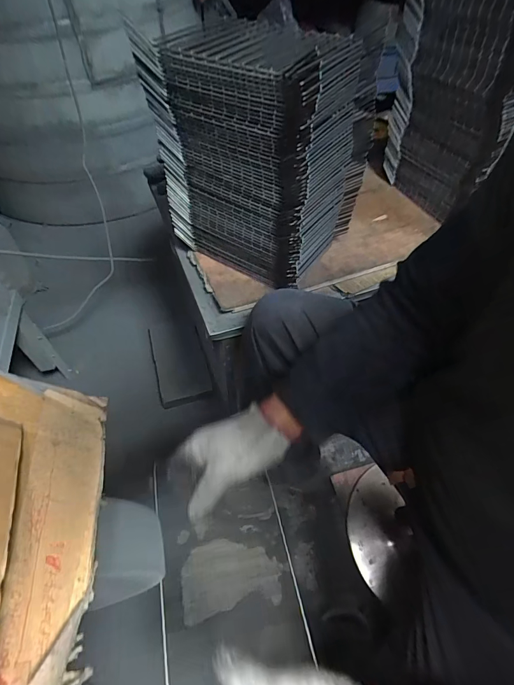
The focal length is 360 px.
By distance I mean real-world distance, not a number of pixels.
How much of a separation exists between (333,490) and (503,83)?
36.06 inches

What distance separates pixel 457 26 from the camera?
70.0 cm

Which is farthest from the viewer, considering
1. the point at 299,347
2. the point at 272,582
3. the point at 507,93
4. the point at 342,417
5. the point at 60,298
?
the point at 60,298

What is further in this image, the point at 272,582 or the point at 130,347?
the point at 130,347

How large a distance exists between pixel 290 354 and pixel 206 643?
644 millimetres

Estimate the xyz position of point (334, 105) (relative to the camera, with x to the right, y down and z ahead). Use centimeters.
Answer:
(11.3, -34.8, 53.6)

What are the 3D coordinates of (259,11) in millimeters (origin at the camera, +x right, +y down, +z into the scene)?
(12, -1483, 1634)

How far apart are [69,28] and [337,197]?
0.974m

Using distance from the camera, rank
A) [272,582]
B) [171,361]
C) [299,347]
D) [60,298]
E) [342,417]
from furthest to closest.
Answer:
[60,298] → [171,361] → [272,582] → [299,347] → [342,417]

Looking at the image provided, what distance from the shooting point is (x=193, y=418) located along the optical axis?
1.142m

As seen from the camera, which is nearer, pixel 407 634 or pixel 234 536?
pixel 407 634

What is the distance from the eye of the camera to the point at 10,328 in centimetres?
81.2

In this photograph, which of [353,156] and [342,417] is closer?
[342,417]

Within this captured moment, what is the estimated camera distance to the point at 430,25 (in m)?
0.736

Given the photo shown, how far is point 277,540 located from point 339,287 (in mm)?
611

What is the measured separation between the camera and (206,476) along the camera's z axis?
409 millimetres

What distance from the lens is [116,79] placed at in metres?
1.236

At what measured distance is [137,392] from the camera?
1145 mm

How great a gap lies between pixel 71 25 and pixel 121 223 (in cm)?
66.1

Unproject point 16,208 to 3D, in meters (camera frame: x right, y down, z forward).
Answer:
(-0.982, -0.549, 1.477)

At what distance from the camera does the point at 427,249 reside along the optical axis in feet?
1.382

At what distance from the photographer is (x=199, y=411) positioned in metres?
1.142

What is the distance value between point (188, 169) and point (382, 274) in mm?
423
